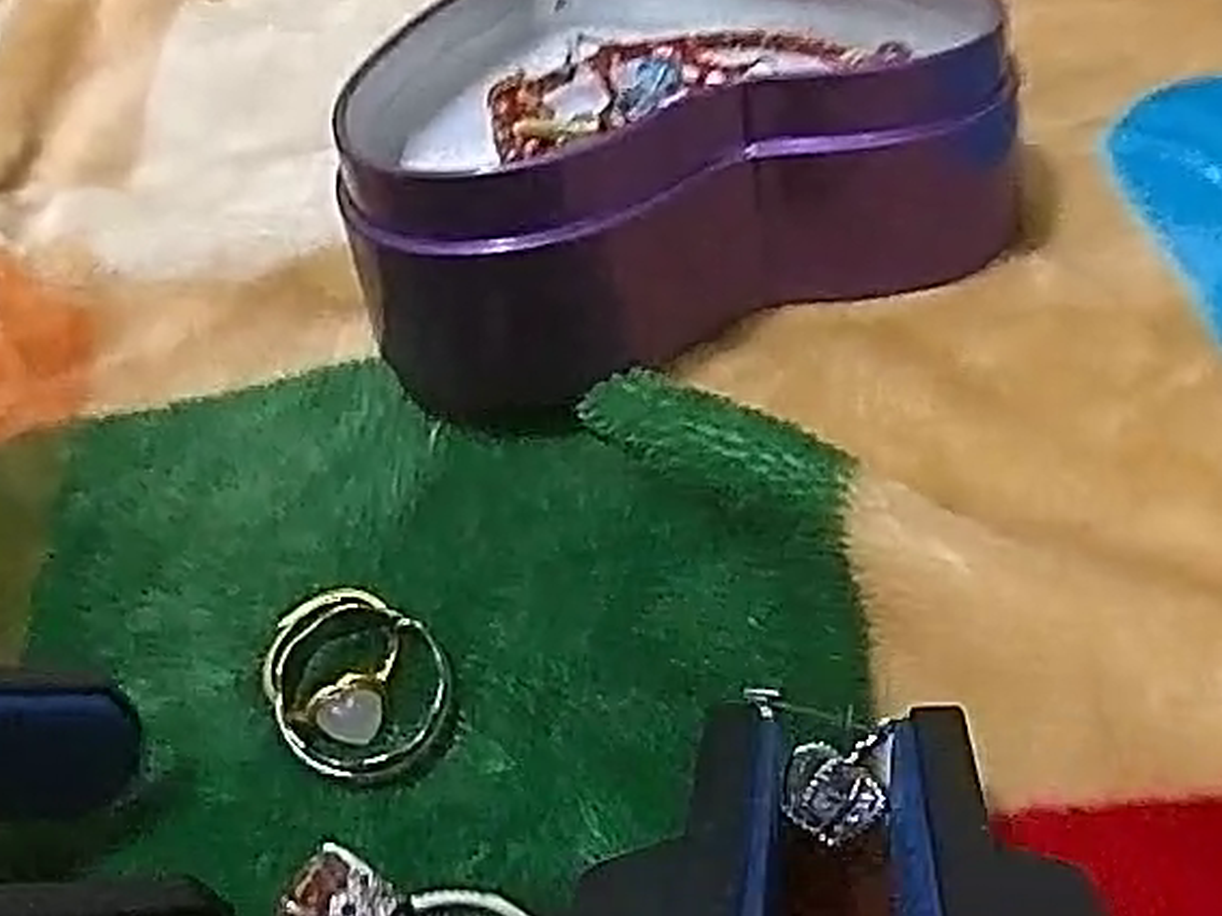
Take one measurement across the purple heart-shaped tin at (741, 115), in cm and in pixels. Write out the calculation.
True size ~ 9.4 cm
Opposite edges: (352, 250), (1008, 24)
Apparent size = sqrt((1008 - 352)**2 + (250 - 24)**2) = 694 px
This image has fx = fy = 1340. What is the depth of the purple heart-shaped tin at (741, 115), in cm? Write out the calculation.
Depth = focal length * true size / apparent size = 1340 * 9.4 / 694 = 18.1 cm
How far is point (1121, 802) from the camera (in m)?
0.123
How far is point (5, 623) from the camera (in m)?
0.163
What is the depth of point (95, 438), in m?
0.190
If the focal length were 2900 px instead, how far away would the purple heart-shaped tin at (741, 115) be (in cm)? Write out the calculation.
Depth = focal length * true size / apparent size = 2900 * 9.4 / 694 = 39.3 cm
